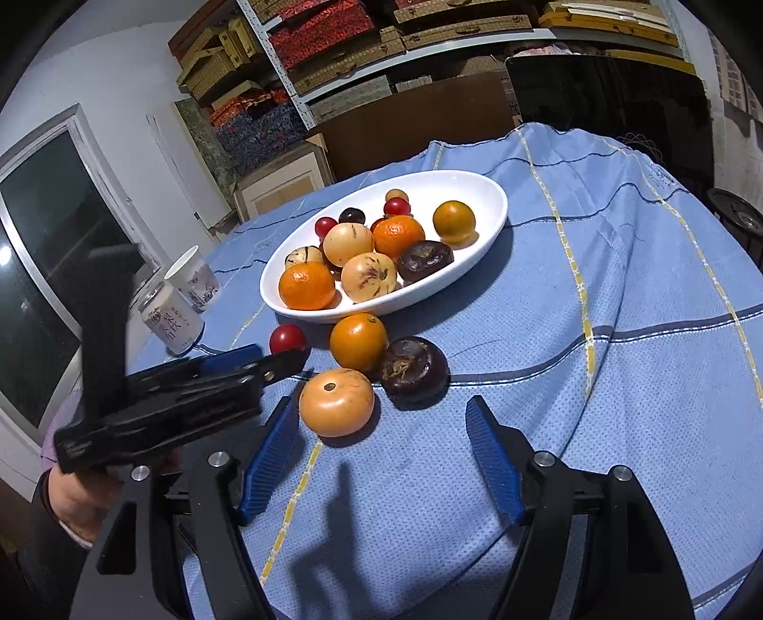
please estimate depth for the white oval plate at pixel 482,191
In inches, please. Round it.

10 inches

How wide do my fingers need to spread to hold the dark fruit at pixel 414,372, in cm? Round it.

4 centimeters

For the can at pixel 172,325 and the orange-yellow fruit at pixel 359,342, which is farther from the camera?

the can

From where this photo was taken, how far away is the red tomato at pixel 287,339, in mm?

218 millimeters

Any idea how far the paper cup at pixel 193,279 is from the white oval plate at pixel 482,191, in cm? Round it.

40 centimeters

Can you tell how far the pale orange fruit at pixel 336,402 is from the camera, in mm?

153 millimeters

